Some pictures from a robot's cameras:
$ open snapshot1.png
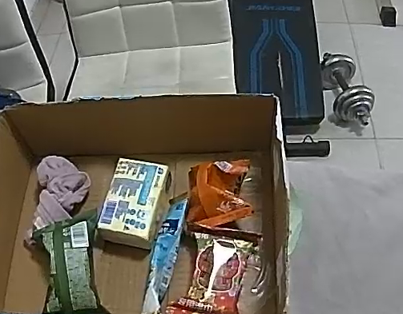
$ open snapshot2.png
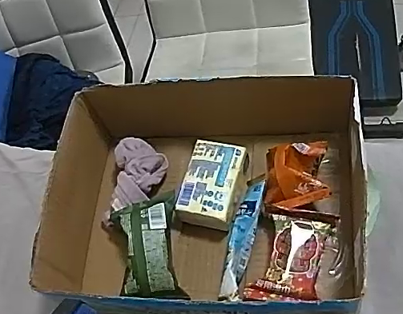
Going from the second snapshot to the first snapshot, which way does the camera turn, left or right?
Right
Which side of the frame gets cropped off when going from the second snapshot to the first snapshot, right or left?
Left
